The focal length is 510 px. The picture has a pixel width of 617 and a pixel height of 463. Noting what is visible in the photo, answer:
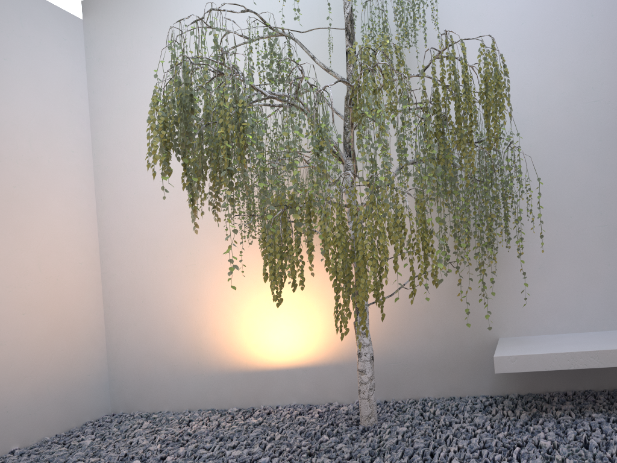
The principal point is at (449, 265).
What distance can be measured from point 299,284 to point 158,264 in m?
2.35

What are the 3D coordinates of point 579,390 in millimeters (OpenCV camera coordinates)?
(930, 886, 3606)

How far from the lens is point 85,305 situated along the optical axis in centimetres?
397

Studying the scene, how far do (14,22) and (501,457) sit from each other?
4419 millimetres

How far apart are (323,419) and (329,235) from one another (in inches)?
70.5

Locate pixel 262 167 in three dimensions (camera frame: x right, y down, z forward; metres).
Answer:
(-1.00, -0.52, 2.65)

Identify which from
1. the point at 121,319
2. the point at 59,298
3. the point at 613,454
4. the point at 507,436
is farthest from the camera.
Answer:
the point at 121,319

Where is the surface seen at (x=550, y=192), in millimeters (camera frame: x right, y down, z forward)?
(699, -522, 3615)

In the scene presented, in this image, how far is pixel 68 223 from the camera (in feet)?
12.7

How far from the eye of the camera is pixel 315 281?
12.7 feet

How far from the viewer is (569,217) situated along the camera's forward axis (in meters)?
3.60

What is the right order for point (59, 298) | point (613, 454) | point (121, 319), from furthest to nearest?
point (121, 319), point (59, 298), point (613, 454)

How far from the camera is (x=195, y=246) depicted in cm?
401

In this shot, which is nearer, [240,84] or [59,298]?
[240,84]

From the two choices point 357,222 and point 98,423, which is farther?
point 98,423

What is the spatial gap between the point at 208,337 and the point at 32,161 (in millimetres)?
1756

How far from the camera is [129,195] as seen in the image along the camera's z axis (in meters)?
4.09

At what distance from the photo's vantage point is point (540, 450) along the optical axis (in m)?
2.58

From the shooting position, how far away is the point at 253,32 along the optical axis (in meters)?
3.92

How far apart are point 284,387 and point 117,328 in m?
1.51

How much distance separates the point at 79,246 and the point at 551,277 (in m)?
3.64

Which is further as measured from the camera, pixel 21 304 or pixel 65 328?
pixel 65 328

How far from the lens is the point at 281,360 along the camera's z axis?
155 inches
